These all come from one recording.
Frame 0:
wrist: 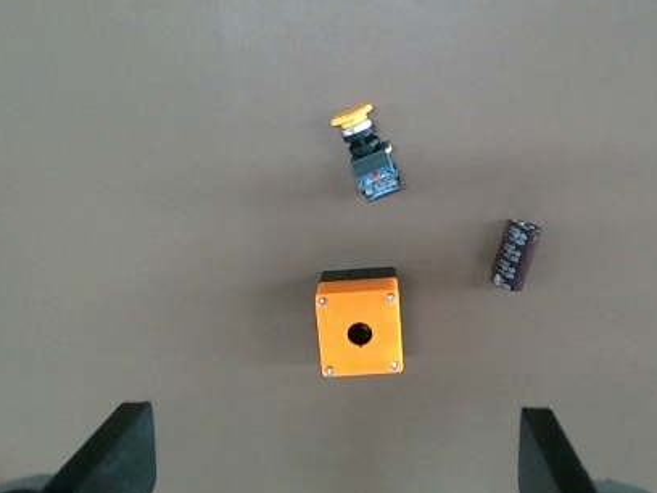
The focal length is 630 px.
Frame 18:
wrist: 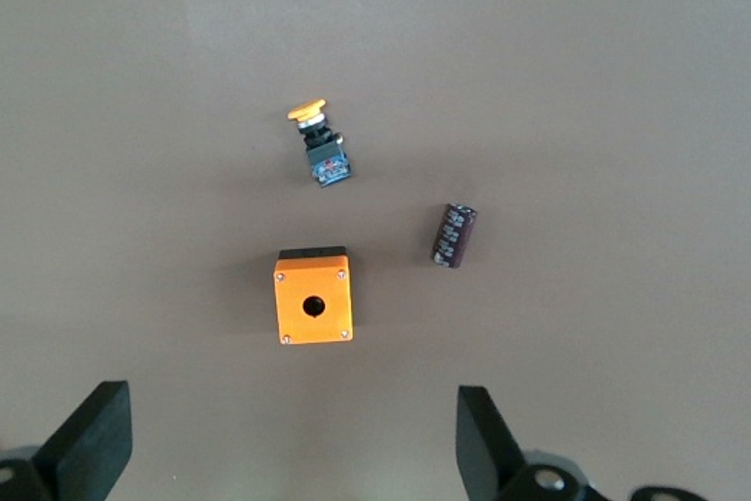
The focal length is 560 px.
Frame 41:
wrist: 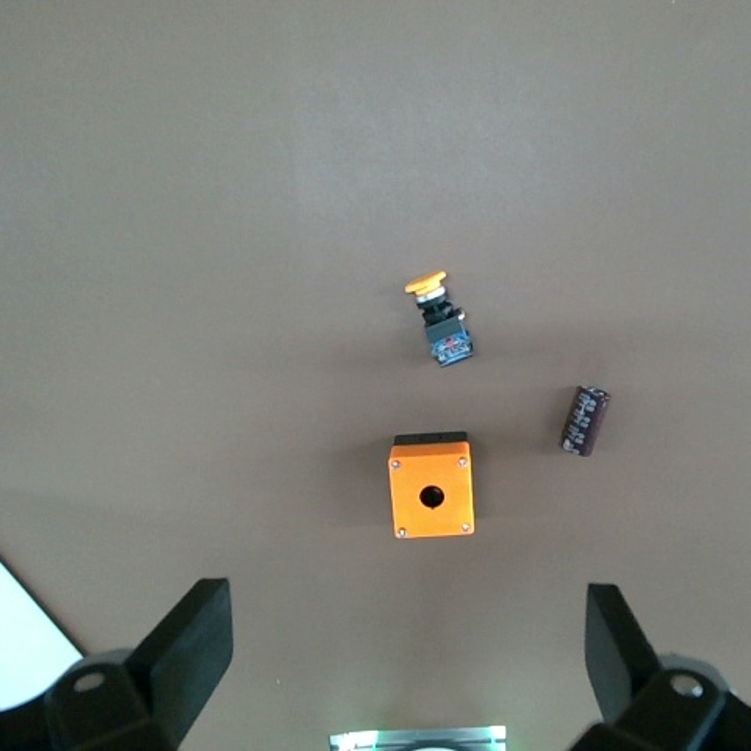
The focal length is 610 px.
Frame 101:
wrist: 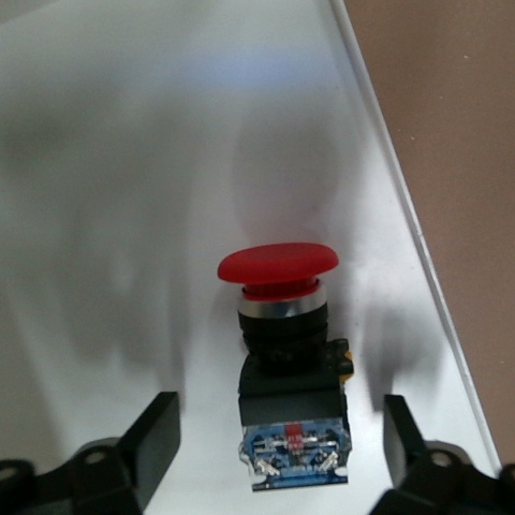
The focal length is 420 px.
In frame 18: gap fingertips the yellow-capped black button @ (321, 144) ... 0.39 m
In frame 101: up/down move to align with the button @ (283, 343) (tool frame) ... up by 0.04 m
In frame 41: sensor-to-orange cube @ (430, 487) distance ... 0.55 m
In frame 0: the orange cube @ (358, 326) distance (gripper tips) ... 0.40 m
